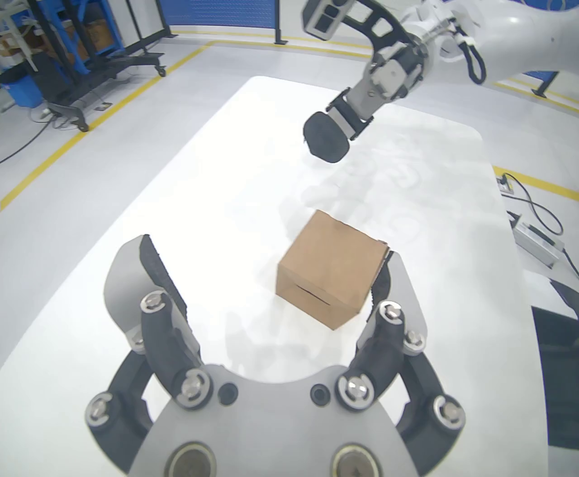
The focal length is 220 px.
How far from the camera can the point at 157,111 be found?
5.375 ft

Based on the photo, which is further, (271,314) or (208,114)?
(208,114)

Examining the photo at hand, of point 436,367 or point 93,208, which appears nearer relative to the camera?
point 436,367

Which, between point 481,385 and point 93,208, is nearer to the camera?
point 481,385

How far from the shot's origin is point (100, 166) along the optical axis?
1.30 meters

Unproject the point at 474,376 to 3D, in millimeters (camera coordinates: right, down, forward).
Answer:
(218, 147, 219)

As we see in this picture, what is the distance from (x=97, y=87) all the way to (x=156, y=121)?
1.07 metres

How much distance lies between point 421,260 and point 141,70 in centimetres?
303.2

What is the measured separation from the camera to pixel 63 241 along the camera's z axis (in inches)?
39.70

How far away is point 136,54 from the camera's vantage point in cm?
235.8

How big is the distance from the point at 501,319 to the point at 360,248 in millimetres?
231

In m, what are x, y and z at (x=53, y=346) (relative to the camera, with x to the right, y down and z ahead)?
(-0.246, 0.114, 0.218)

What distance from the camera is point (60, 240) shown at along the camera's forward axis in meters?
1.01

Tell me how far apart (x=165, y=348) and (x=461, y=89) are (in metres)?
3.08

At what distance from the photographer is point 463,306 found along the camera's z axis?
263mm

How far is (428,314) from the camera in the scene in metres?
0.26

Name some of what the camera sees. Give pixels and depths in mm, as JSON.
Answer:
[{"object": "carton", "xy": [332, 260], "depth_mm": 200}]

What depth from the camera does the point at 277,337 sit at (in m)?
0.24
